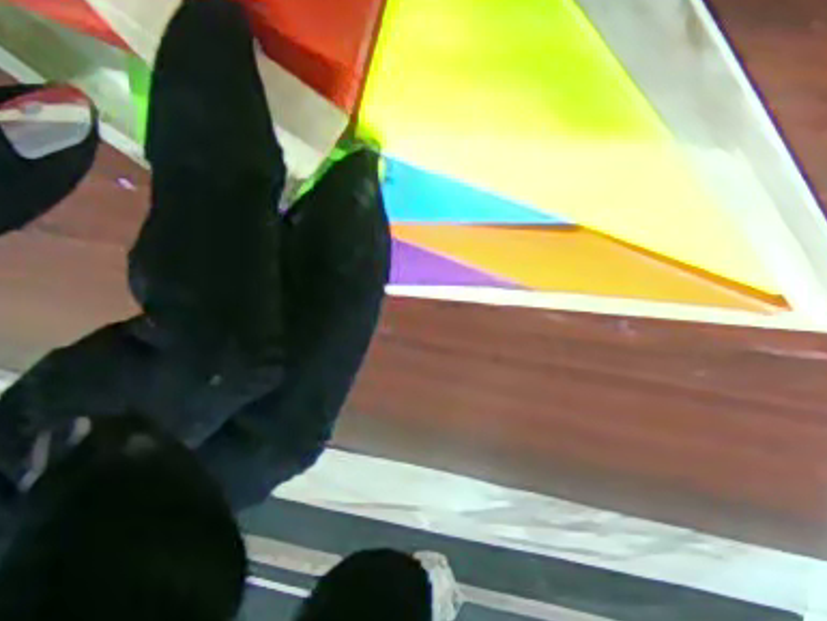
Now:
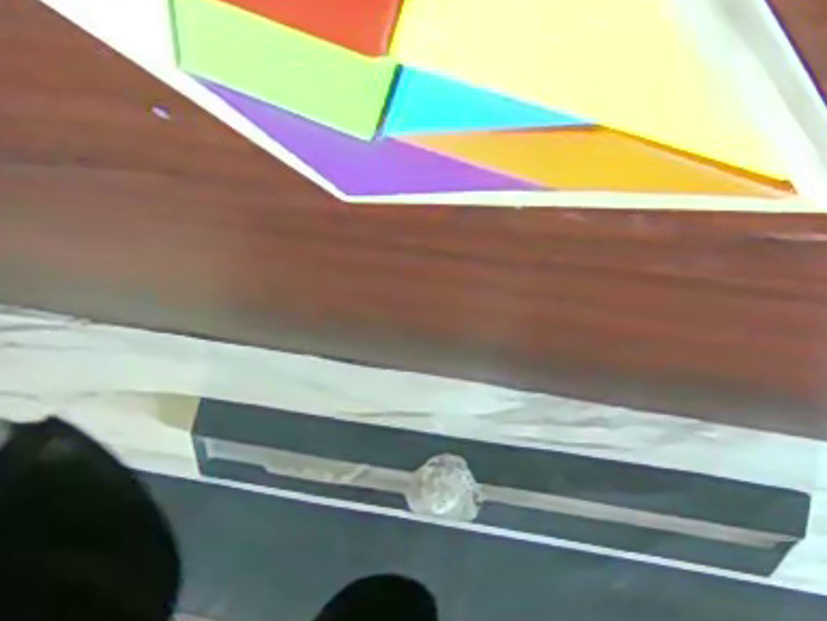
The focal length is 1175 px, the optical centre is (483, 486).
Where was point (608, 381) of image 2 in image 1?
[596, 487]
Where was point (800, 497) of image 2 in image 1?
[792, 618]
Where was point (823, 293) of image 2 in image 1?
[821, 412]
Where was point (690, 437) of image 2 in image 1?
[680, 548]
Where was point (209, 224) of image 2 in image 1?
hidden
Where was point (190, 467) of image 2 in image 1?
hidden
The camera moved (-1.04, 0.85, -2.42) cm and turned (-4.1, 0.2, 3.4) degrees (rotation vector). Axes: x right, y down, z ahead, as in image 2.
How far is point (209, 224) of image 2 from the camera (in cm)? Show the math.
In image 1: hidden, so can't triangulate
Depth: about 43.1 cm
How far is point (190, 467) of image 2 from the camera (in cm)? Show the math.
In image 1: hidden, so can't triangulate
Depth: about 72.1 cm
